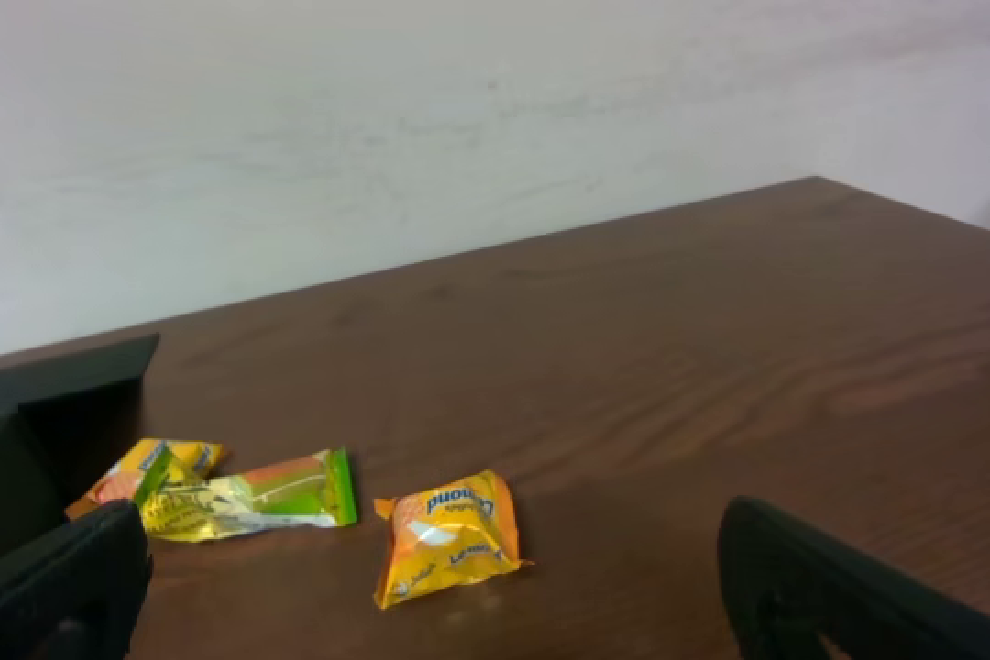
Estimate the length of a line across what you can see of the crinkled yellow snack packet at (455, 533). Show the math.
Actual size ≈ 6.0 cm
Edge pixels: (391, 551), (513, 518)
Size in the image = √((513 - 391)² + (551 - 518)²) = 126 px
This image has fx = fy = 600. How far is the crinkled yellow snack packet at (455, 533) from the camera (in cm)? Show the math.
Depth = focal length · actual size / size in the image = 600 · 6.0 / 126 = 28.6 cm
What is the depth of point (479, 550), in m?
0.266
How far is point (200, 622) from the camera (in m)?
0.287
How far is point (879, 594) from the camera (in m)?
0.064
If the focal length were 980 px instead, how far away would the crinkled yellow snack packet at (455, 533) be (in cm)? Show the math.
Depth = focal length · actual size / size in the image = 980 · 6.0 / 126 = 46.7 cm
